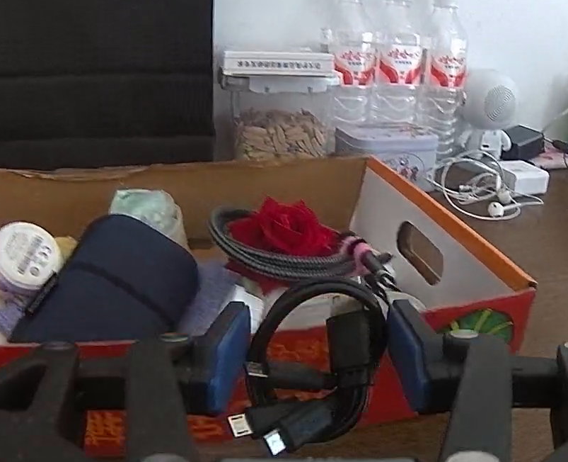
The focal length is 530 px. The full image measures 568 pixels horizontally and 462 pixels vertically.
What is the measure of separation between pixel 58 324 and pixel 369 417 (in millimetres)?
151

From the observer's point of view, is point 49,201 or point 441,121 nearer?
point 49,201

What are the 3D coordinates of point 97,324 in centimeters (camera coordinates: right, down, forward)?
(-8.7, 4.5, 23.4)

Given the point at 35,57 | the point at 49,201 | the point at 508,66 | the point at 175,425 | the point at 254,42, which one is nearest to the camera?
the point at 175,425

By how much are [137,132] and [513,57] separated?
1.718 ft

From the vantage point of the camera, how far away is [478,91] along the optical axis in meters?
0.626

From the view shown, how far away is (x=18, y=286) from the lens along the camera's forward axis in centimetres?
24.7

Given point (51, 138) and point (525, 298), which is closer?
point (525, 298)

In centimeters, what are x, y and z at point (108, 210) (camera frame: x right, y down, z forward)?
(-12.5, -1.3, 36.3)

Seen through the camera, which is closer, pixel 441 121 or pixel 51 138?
pixel 51 138

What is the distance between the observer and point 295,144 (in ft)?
1.753

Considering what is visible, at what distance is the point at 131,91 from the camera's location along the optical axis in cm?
48.8

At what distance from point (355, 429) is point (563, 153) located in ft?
2.073

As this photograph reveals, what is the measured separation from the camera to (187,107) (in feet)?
1.650

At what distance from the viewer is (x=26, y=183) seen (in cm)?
37.8

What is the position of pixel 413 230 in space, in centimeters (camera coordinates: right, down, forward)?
(9.1, 0.0, 36.5)

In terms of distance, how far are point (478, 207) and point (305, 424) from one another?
0.450m

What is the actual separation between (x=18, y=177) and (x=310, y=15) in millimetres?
396

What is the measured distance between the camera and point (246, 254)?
267mm

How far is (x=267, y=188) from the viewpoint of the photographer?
424mm

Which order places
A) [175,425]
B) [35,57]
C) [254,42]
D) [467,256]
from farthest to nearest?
[254,42] > [35,57] > [467,256] > [175,425]

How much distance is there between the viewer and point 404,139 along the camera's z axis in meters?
0.546

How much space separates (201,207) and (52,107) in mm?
203
